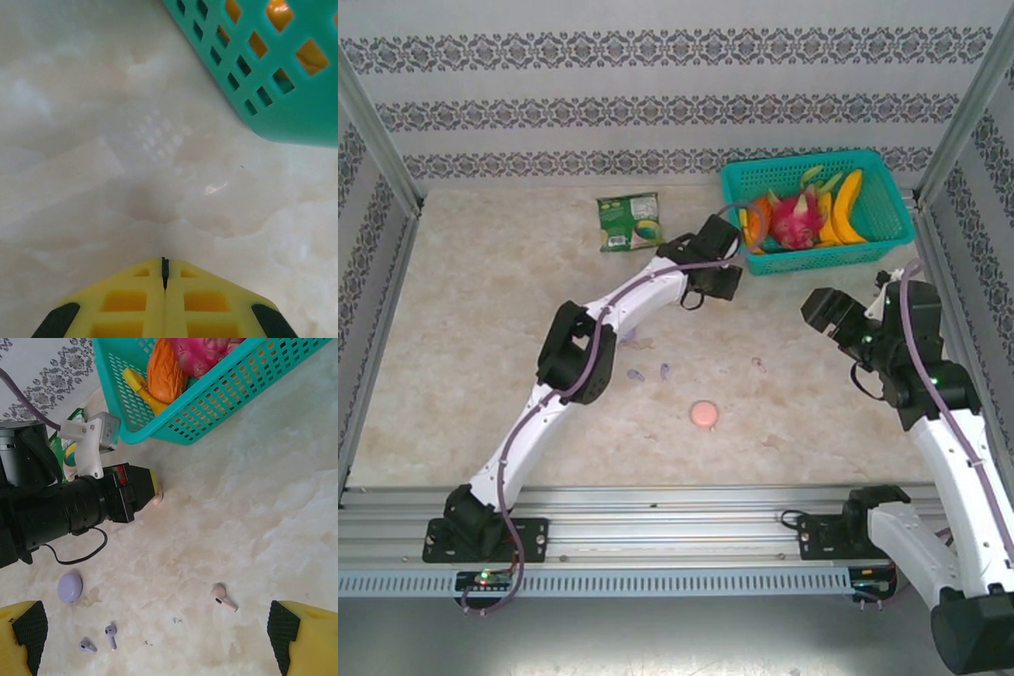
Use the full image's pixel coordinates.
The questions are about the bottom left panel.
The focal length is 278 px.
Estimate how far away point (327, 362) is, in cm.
30.4
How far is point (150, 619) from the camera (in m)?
0.361
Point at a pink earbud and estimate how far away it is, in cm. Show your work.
Pixel: (223, 597)
Endpoints: (214, 584), (229, 608)
Apparent size = sqrt((229 - 214)**2 + (608 - 584)**2) = 28 px
True size ~ 3.0 cm
Distance = focal length * true size / apparent size = 278 * 3.0 / 28 = 29.8 cm
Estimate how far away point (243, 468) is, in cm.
33.5
